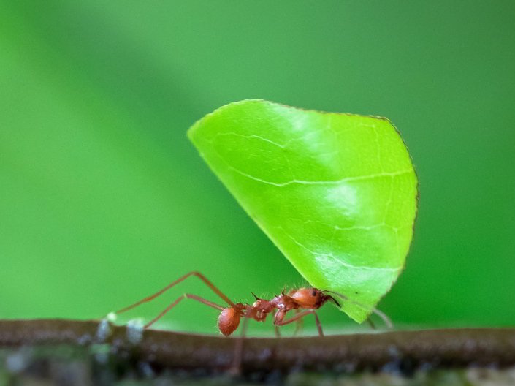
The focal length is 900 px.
sensor-to-surface at [395, 235] distance	5.9 centimeters
the cut leaf fragment depth value	6.0 centimeters
the surface at [358, 169] depth	5.7 centimeters
d(the cut leaf fragment at pixel [319, 191], the surface at [365, 193])	0.3 centimeters
direct distance the surface at [395, 235]–the surface at [464, 342]	1.4 centimeters
depth to the surface at [464, 342]	4.6 centimeters
the surface at [365, 193] camera range	5.8 centimeters
